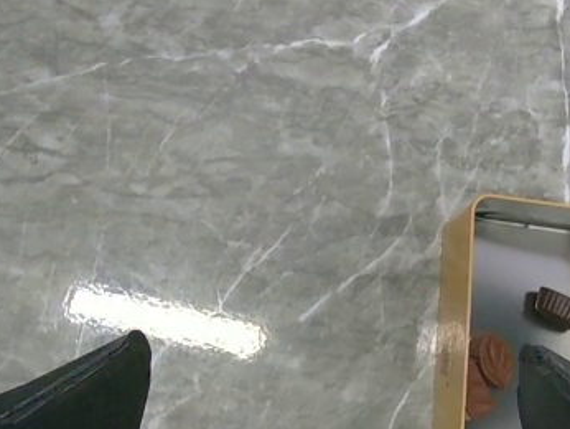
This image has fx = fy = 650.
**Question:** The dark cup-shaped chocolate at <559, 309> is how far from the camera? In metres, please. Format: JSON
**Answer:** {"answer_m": 0.380}

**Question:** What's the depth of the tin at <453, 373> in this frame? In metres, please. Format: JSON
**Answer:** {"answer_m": 0.356}

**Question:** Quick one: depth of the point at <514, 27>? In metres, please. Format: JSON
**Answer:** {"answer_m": 0.450}

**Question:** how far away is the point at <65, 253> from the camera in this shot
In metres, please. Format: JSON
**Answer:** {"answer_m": 0.386}

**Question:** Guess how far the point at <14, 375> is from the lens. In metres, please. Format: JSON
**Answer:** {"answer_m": 0.366}

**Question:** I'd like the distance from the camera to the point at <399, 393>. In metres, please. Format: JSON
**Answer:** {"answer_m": 0.378}

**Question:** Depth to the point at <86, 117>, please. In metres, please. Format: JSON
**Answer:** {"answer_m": 0.408}

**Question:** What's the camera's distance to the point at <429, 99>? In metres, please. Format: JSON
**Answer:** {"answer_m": 0.430}

